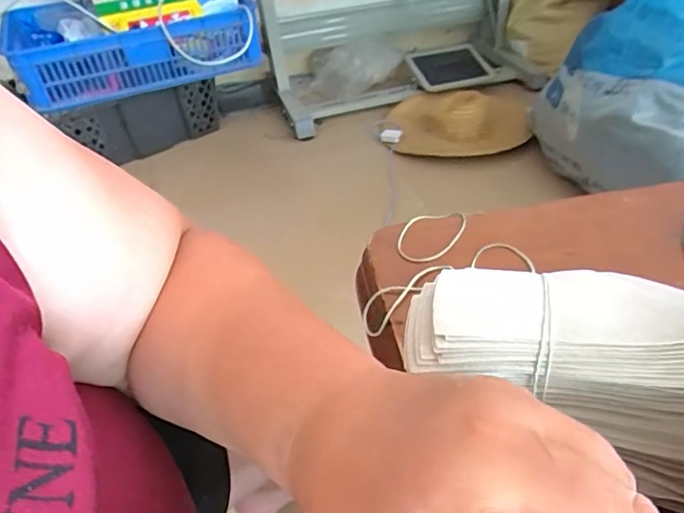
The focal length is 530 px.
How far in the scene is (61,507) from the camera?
17.4 cm

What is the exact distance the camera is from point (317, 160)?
5.085 feet

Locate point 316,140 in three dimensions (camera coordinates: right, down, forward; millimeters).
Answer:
(-71, -335, 1537)

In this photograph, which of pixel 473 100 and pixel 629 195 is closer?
pixel 629 195

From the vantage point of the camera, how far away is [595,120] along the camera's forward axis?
1.029 metres

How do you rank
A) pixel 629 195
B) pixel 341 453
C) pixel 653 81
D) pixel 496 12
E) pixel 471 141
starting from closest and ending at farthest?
pixel 341 453
pixel 629 195
pixel 653 81
pixel 471 141
pixel 496 12

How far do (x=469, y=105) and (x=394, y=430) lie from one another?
1305mm

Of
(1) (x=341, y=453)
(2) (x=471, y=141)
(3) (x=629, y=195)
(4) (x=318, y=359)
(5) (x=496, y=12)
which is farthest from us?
(5) (x=496, y=12)

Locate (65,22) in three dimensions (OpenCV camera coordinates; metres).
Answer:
(-0.696, -0.592, 1.384)

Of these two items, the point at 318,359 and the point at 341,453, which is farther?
the point at 318,359

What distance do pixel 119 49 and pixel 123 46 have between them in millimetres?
14

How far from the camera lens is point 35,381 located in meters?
0.185

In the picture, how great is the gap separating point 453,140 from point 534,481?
133.9 centimetres

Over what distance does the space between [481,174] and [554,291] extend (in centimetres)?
111.7

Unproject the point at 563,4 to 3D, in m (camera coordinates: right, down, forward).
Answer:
(0.711, -0.808, 1.646)

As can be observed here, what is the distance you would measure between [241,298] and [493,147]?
3.962 ft

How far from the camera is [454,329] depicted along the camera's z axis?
0.796ft

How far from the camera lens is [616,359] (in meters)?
0.224

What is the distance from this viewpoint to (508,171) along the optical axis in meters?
1.288

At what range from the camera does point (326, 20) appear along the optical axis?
1.660 meters

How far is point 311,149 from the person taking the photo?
1549 mm

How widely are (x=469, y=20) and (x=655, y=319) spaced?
1.767 meters

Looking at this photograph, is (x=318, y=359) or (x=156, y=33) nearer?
(x=318, y=359)
